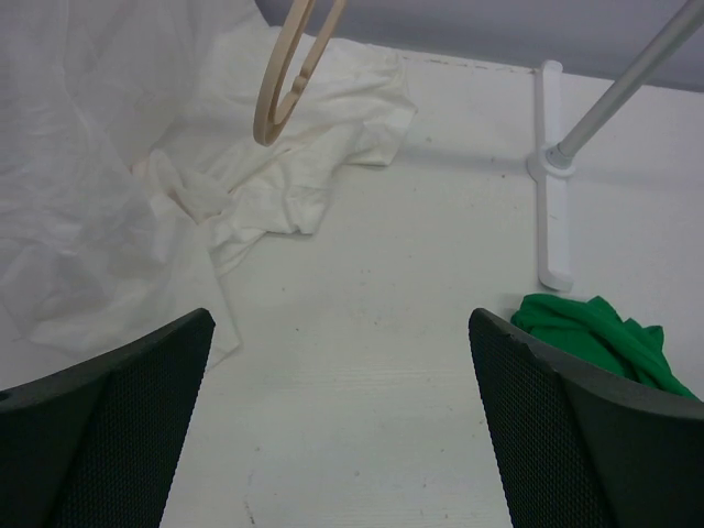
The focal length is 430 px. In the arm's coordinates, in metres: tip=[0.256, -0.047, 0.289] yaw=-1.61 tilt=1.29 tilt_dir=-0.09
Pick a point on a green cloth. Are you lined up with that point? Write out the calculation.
Green cloth: pixel (587, 329)
Where the gripper would land if it went straight down: (290, 422)
Offset right in the picture: about 0.280 m
Offset up in the picture: about 0.085 m
Picture right, in the arm's axes = (cos(yaw), sin(yaw)) = (cos(-1.61), sin(-1.61)) = (-0.039, -0.999)
Picture up, in the arm's axes = (-sin(yaw), cos(yaw)) = (0.999, -0.039)
Move = offset right * picture right + offset up * picture up = 0.280 * (-0.039, -0.999) + 0.085 * (0.999, -0.039) = (0.074, -0.283) m
Target = tip + move = (0.256, -0.047) + (0.074, -0.283) = (0.330, -0.330) m
Distance to move = sqrt(0.074^2 + (-0.283)^2) = 0.293 m
Lined up (within 0.02 m)? 0.293 >= 0.02, so no
